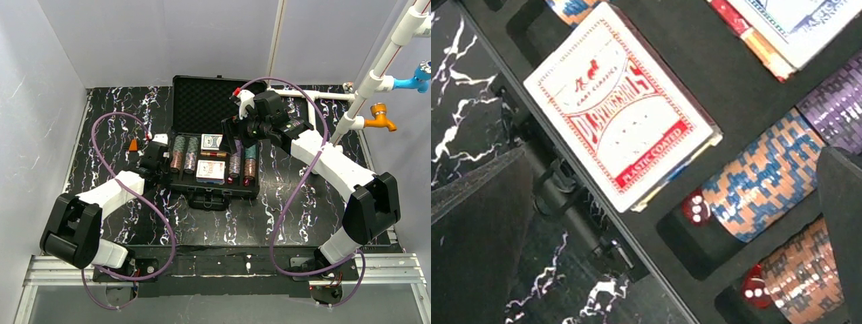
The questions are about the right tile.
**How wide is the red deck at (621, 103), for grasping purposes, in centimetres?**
9.0 centimetres.

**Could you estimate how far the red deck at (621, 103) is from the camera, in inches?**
10.2 inches.

